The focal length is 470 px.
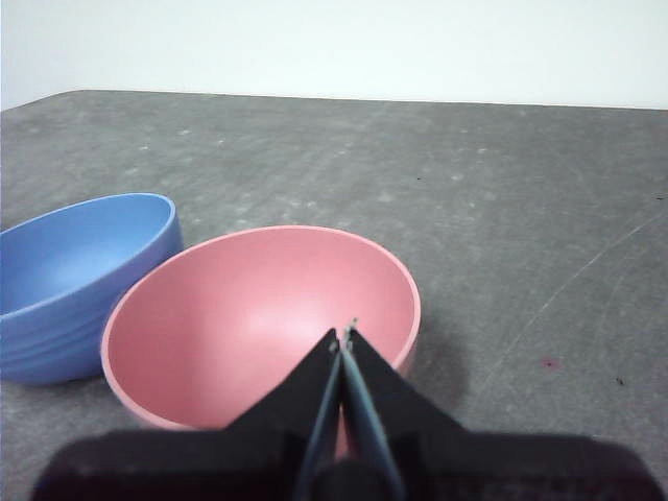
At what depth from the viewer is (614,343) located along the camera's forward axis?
0.959ft

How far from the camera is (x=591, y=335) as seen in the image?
0.982ft

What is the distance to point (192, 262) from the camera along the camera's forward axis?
10.81 inches

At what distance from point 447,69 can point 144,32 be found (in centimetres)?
53.8

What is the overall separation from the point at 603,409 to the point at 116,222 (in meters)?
0.334

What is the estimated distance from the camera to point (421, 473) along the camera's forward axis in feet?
0.187

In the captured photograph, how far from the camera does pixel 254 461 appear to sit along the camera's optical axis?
53 millimetres

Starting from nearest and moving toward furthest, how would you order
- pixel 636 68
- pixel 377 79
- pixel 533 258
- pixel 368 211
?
pixel 533 258
pixel 368 211
pixel 636 68
pixel 377 79

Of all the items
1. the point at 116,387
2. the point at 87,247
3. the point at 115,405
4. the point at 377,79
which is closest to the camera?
the point at 116,387

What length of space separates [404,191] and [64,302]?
0.335 meters

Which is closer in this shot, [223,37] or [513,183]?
[513,183]

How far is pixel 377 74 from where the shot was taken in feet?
2.469

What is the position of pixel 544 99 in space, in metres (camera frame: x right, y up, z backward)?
(0.297, 0.220, -0.696)

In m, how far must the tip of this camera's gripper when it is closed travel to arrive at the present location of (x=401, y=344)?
0.100

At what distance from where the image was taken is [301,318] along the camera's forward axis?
0.295 meters

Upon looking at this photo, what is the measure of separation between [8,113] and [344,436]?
37.67 inches

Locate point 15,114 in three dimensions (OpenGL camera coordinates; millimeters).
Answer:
(-568, 234, -818)

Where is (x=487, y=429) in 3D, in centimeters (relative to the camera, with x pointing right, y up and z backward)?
(7.6, -9.5, -24.8)

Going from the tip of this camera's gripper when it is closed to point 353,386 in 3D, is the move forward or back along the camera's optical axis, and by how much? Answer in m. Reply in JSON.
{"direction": "back", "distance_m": 0.031}

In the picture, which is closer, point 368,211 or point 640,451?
point 640,451

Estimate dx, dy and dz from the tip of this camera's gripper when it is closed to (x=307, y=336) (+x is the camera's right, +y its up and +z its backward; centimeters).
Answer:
(-2.2, -2.8, -15.7)

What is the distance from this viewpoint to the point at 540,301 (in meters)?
0.329

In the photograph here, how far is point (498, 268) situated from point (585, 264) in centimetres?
6.5

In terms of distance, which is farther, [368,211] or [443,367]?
[368,211]

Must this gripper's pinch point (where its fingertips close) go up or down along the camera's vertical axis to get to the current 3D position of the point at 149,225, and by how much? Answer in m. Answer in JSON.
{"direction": "up", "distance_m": 0.042}

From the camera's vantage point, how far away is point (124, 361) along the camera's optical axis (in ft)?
0.711

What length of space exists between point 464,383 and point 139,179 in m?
0.443
